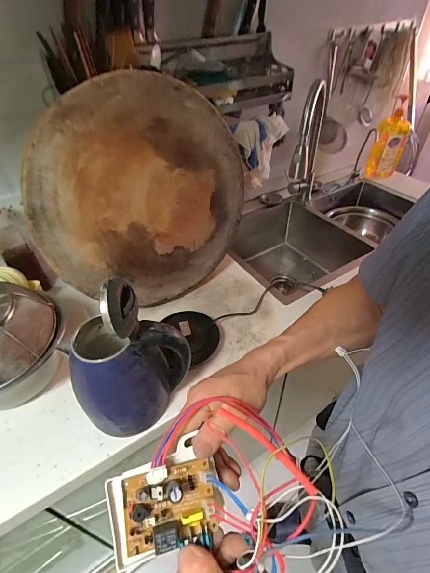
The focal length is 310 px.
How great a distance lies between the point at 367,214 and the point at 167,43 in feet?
3.14

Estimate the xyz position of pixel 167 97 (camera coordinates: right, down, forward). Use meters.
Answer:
(-0.088, -0.353, 0.584)

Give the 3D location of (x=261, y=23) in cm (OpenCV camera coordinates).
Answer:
(14.9, -85.2, 101.0)

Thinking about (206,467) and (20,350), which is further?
(20,350)

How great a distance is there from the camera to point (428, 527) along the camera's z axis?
0.775 ft

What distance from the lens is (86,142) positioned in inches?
22.02

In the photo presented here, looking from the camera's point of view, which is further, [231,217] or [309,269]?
[309,269]

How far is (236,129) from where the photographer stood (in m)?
0.84

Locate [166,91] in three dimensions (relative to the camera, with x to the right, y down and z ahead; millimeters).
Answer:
(-90, -361, 578)

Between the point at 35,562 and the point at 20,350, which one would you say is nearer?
the point at 20,350

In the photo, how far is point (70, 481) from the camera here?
0.53m

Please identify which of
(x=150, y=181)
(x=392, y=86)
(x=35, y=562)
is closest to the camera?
(x=150, y=181)

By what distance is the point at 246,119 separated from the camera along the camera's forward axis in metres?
0.85

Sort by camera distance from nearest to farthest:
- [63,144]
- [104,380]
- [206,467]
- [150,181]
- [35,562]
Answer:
1. [206,467]
2. [104,380]
3. [63,144]
4. [150,181]
5. [35,562]

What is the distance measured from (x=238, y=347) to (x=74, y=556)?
103.2 centimetres

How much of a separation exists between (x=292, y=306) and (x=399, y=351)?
0.53 meters

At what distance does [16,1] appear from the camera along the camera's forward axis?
50.0cm

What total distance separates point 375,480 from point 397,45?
1471mm

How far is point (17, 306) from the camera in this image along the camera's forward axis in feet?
1.90

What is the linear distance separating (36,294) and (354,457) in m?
0.63

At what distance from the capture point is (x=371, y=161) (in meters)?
1.27

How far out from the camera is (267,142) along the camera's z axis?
2.909 ft

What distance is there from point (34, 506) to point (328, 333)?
0.54 metres
